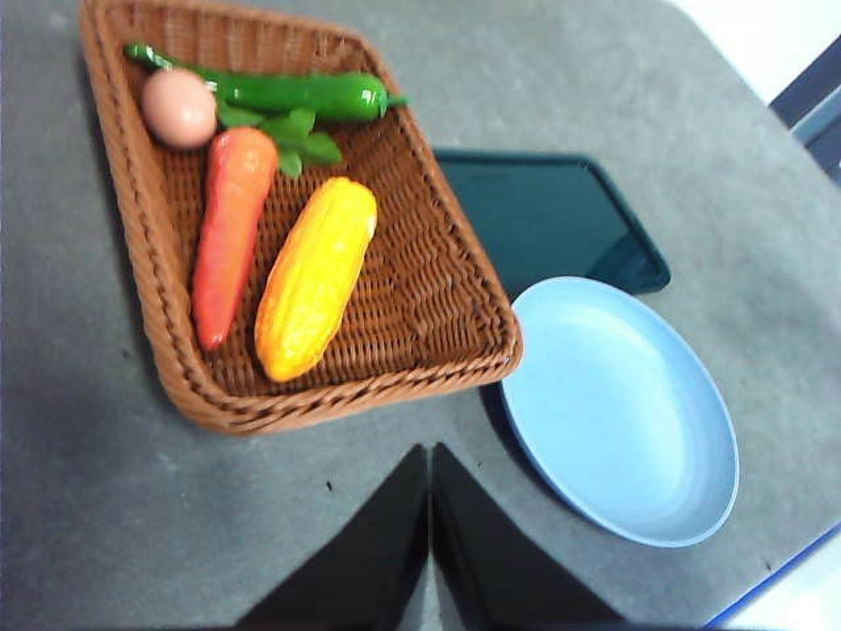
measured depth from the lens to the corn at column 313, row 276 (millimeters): 319
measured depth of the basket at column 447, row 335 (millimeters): 370
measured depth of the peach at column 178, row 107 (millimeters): 351
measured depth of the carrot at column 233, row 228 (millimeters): 329
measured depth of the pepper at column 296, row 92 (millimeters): 399
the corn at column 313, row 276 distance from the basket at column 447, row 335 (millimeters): 96
